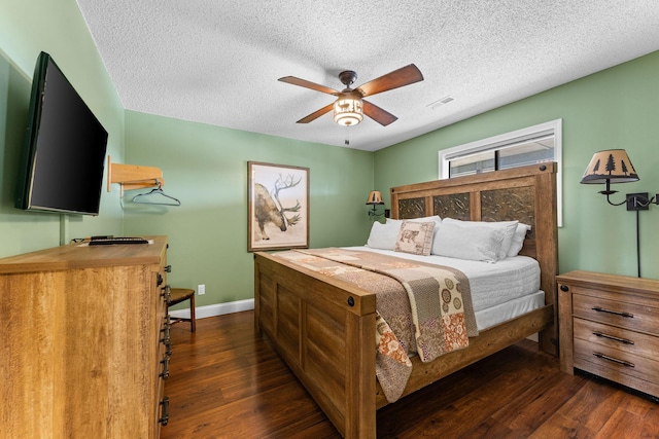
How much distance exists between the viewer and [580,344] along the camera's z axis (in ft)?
6.77

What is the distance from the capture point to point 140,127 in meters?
3.08

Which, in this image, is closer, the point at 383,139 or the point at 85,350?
the point at 85,350

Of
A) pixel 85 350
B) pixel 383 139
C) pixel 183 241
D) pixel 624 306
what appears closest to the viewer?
pixel 85 350

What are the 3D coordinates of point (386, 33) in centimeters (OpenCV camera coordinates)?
(38, -125, 184)

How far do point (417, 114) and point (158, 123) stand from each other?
3023 mm

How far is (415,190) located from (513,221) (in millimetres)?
1307

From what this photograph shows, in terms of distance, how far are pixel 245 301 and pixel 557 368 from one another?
325 centimetres

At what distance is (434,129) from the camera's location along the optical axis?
12.2 ft

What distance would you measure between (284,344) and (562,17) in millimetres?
2906

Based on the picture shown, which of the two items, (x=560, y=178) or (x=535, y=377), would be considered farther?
(x=560, y=178)

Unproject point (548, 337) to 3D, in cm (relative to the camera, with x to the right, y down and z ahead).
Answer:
(191, 104, 240)

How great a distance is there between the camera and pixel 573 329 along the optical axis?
211cm

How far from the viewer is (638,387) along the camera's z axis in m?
1.79

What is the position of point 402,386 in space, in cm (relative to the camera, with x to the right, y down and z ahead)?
(37, 84, 138)

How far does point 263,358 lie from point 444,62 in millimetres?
2860

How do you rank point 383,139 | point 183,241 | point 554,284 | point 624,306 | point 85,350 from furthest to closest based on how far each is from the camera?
point 383,139 → point 183,241 → point 554,284 → point 624,306 → point 85,350

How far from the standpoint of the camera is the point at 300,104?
2898 millimetres

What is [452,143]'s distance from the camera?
3.53 meters

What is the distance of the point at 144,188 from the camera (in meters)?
3.09

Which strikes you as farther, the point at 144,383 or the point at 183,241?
the point at 183,241

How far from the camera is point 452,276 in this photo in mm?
1788

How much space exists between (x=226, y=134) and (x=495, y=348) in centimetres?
363
